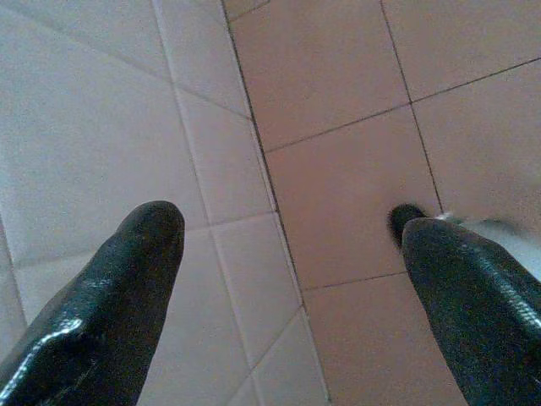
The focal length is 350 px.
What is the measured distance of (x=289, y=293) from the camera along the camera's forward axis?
71.1 cm

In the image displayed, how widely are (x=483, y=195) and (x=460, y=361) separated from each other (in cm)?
59.1

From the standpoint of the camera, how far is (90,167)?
32.3cm

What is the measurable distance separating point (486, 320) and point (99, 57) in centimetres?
41.0

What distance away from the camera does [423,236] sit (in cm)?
9.0

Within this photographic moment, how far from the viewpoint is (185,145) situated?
1.538 ft

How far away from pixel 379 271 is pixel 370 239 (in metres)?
0.063

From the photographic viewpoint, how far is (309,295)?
2.369 feet

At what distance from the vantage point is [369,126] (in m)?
0.654

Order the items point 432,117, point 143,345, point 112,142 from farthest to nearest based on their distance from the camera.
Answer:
point 432,117
point 112,142
point 143,345

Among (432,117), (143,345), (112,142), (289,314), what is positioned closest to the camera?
(143,345)

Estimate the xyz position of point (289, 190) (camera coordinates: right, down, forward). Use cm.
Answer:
(3.4, -2.5, 72.2)

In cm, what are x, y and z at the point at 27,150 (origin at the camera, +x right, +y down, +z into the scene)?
(-19.8, -4.2, 27.4)

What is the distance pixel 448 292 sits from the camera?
0.077m

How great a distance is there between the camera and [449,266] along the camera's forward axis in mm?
77

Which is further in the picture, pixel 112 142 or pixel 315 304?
pixel 315 304

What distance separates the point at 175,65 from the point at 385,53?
384 mm

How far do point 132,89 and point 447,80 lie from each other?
1.681 feet

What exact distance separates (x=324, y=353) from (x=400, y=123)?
49.0 cm

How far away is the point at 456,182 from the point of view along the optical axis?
0.588 metres

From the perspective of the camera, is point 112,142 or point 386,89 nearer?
point 112,142

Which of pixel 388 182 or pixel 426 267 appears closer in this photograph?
pixel 426 267

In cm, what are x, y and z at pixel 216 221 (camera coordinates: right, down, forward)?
(-8.4, 2.8, 50.9)
